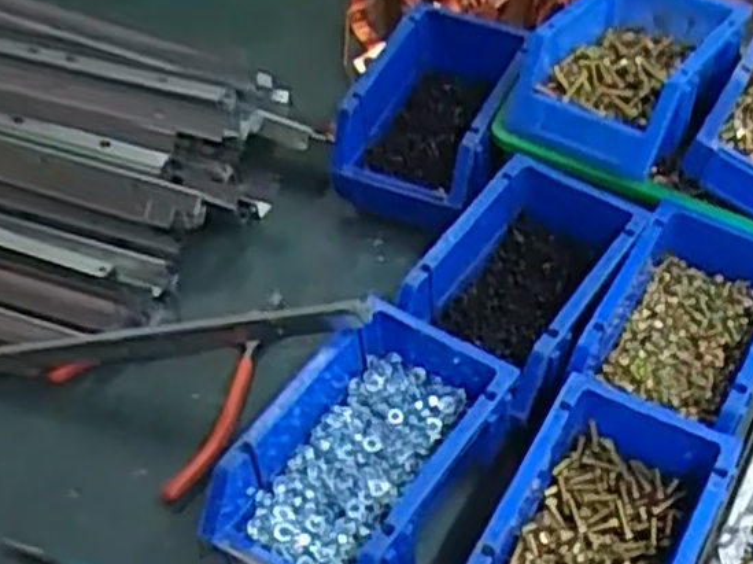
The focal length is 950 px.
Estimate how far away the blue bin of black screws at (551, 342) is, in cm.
60.1
